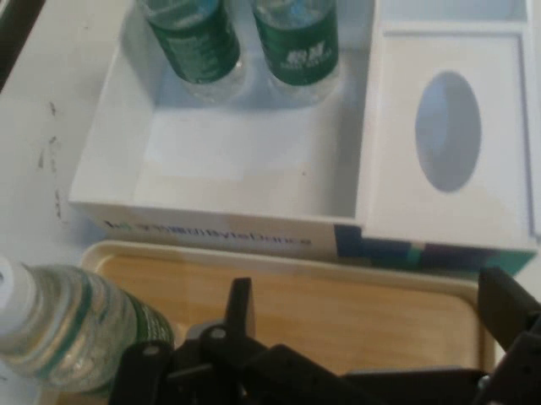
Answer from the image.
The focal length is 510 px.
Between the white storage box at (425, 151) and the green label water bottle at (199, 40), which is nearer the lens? white storage box
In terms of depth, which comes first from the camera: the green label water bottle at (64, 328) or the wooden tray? green label water bottle
